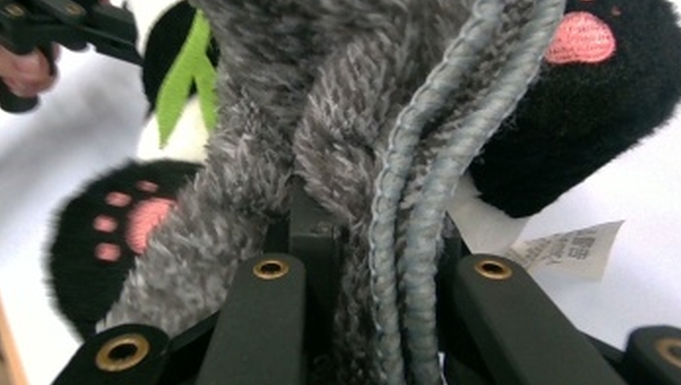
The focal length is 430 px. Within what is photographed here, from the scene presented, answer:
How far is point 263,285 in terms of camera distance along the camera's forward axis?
69mm

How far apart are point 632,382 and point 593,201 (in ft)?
0.443

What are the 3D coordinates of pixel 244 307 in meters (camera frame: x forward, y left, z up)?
(0.064, 0.014, -0.017)

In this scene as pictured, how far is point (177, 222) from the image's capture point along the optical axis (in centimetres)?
11.2

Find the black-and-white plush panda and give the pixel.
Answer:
(583,89)

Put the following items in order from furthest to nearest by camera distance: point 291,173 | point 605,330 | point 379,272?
point 605,330 > point 291,173 > point 379,272

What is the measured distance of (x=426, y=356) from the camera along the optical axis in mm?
74

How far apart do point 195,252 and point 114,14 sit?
0.153 m

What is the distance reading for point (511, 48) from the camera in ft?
0.241

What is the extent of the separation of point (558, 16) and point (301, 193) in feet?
0.188

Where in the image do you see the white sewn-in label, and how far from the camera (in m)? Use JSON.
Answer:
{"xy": [568, 246], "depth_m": 0.171}

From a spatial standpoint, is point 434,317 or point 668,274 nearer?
point 434,317

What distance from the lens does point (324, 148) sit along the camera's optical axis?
86mm

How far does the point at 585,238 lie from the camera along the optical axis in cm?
16.8

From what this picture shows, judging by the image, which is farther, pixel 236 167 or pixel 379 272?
pixel 236 167

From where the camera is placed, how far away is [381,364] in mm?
75

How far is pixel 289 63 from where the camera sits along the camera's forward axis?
0.303 feet

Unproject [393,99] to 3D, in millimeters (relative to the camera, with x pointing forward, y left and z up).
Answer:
(82, -10, 18)

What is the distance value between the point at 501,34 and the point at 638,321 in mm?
134
